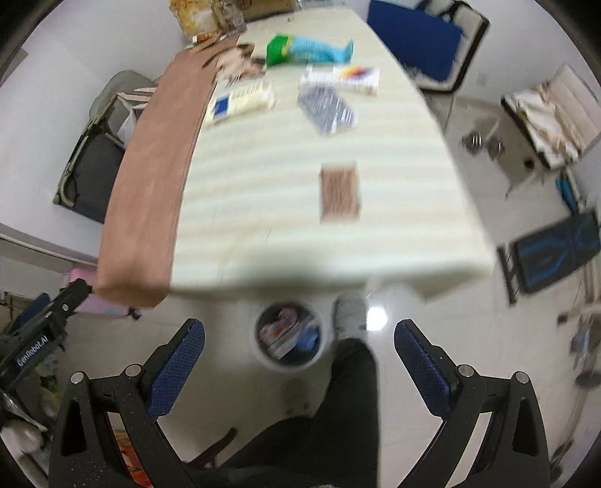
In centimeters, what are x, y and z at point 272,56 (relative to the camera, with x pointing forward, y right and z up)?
(36.1, -5.7, 43.0)

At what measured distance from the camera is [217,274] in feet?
1.00

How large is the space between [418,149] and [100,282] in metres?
0.65

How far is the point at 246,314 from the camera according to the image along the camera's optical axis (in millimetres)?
1010

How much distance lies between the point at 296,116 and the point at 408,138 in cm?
18.6

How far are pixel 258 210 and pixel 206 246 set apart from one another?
0.09 meters

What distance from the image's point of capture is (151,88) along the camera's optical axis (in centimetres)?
77.6

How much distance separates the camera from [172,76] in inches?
19.97

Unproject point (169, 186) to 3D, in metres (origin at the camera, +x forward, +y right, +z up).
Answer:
(0.365, -0.237, 0.127)

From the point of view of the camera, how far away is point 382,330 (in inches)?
34.58

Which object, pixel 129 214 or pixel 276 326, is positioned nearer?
pixel 129 214

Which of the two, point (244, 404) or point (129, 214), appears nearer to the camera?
point (129, 214)

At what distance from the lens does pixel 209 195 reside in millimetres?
337

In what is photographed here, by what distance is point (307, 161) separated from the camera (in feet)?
1.03

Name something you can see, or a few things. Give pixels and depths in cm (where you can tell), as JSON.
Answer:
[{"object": "grey slipper", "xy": [350, 310], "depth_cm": 90.8}, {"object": "dark trouser leg", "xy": [349, 380]}, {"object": "brown packet", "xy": [339, 191], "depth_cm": 29.4}, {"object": "foil wrapper", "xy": [326, 109], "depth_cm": 33.0}, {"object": "blue-lined black board", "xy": [552, 247]}]

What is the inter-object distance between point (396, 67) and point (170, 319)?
4.541ft

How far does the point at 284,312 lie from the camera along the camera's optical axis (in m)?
0.80

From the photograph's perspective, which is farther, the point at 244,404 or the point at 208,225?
the point at 244,404
